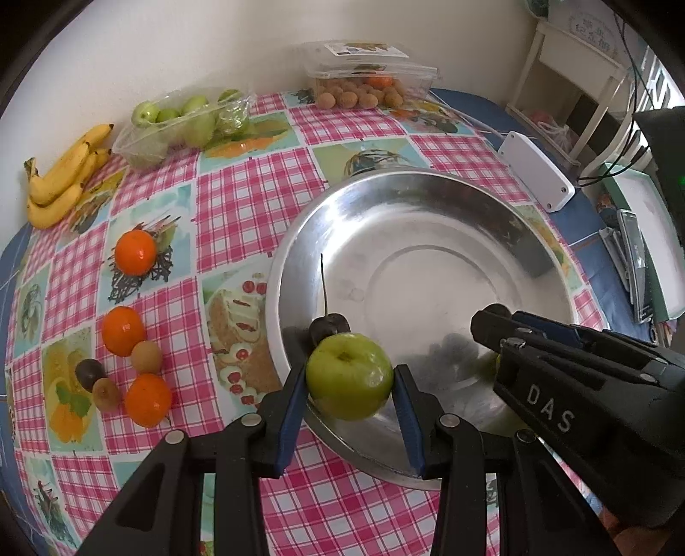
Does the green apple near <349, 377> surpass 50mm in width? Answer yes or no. no
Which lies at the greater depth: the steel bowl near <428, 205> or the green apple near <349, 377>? the steel bowl
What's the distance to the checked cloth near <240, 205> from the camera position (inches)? 8.2in
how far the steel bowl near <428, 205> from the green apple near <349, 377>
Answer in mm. 172mm
